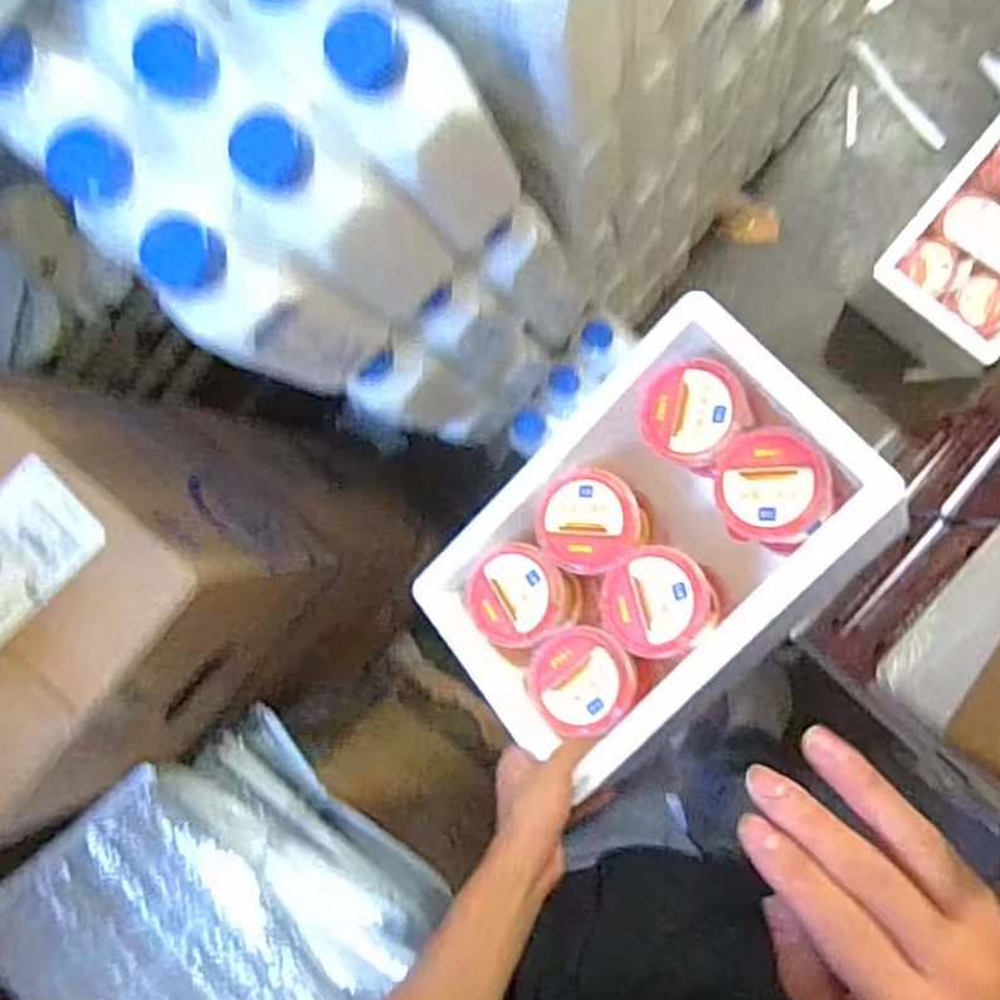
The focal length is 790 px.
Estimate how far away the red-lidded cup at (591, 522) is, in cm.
67.1
